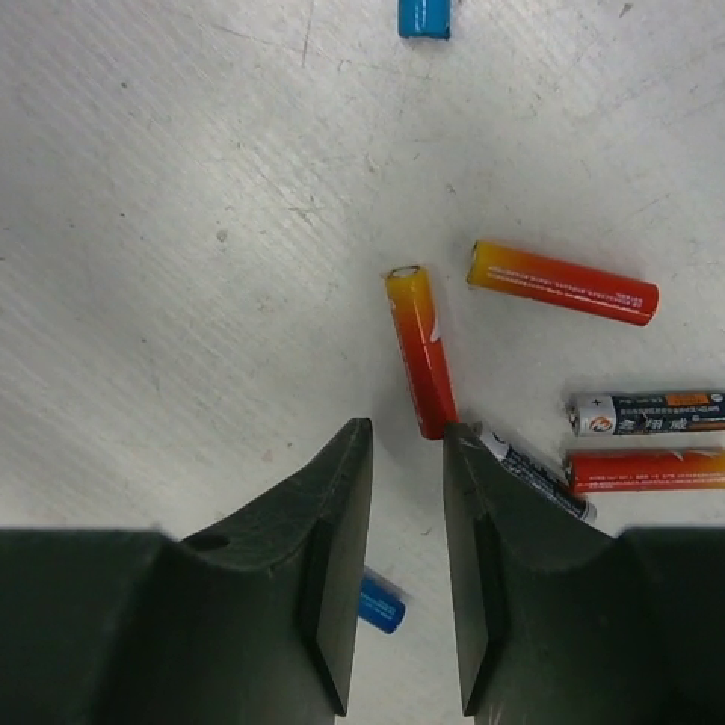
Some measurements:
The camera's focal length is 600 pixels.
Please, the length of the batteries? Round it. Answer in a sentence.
It's about 0.04 m long.
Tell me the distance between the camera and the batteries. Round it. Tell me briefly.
0.13 m from the camera.
